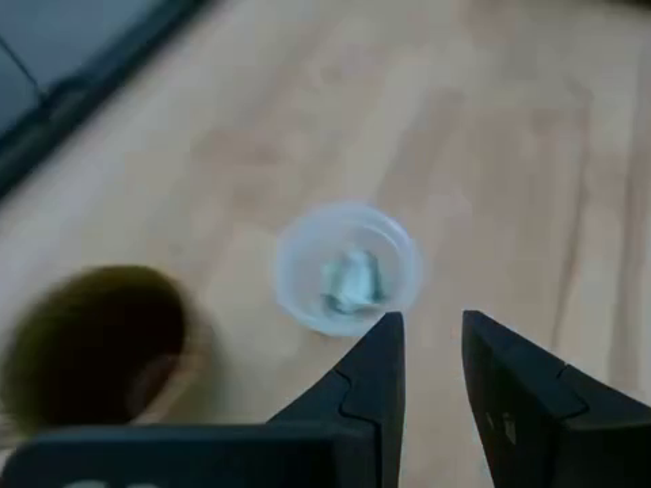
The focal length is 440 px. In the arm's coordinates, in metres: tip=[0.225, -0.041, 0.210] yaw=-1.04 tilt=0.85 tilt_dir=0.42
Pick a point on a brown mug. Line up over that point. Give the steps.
Brown mug: pixel (106, 350)
Going straight down, the gripper lands at: (367, 428)
Offset right in the picture ≈ -0.171 m
Offset up in the picture ≈ 0.040 m
Picture right, in the arm's axes = (cos(yaw), sin(yaw)) = (cos(-1.04), sin(-1.04)) = (0.506, -0.862)
Picture up, in the arm's axes = (-sin(yaw), cos(yaw)) = (0.862, 0.506)
Move = offset right × picture right + offset up × picture up = -0.171 × (0.506, -0.862) + 0.040 × (0.862, 0.506) = (-0.052, 0.168) m
New position = tip + move = (0.225, -0.041) + (-0.052, 0.168) = (0.173, 0.127) m
Length of the move = √((-0.052)² + 0.168²) = 0.176 m
Lined up already (within 0.02 m)? 0.176 ≥ 0.02, so no
